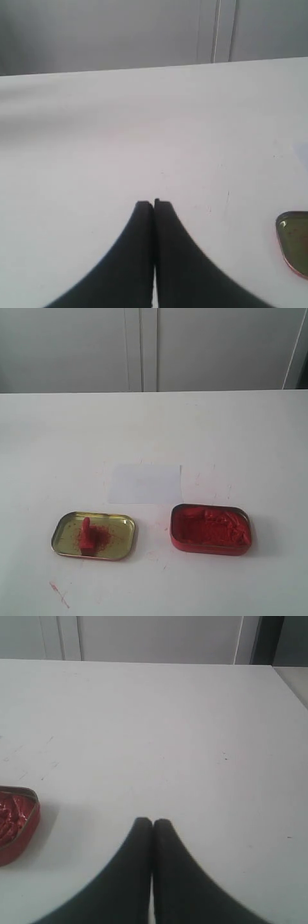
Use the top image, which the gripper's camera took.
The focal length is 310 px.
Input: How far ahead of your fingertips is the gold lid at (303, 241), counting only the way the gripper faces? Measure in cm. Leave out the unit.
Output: 19.1
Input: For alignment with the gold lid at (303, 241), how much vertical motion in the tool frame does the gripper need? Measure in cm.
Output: down 15.8
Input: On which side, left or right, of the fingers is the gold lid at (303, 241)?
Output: right
